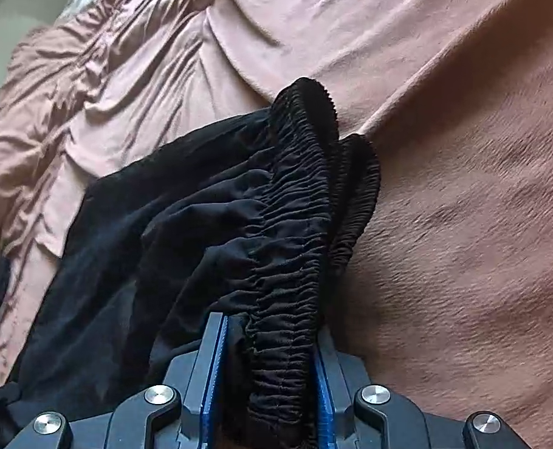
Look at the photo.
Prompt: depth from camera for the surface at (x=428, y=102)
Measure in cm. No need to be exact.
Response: Approx. 19 cm.

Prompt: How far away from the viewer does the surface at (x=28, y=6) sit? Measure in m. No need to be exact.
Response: Approx. 1.06 m.

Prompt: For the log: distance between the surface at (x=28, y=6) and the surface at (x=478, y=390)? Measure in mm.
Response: Approx. 1614 mm.

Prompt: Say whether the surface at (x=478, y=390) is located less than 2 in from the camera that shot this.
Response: Nope.

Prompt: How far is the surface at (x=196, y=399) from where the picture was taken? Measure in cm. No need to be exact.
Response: Approx. 8 cm.

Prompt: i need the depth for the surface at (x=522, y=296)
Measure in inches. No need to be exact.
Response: Approx. 5 in.

